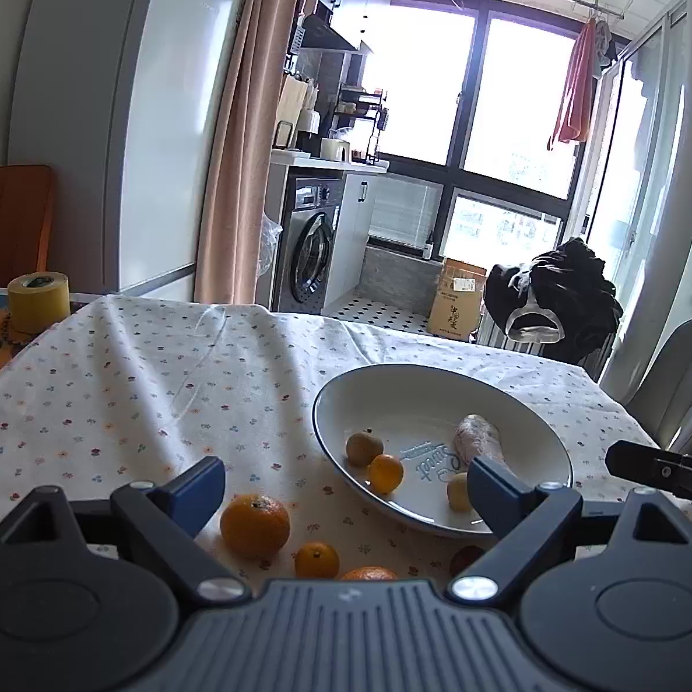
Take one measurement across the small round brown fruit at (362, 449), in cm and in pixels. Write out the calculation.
Physical span ≈ 2.7 cm
Endpoints: (346, 449), (383, 449)
Span in the image = 383 − 346 = 37 px
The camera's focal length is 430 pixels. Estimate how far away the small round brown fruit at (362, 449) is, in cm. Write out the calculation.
Distance = focal length × physical span ÷ span in the image = 430 × 2.7 ÷ 37 = 31.4 cm
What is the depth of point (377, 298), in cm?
296.6
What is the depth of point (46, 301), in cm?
39.8
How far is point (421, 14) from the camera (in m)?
2.21
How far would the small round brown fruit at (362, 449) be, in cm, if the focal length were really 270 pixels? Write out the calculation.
Distance = focal length × physical span ÷ span in the image = 270 × 2.7 ÷ 37 = 19.7 cm
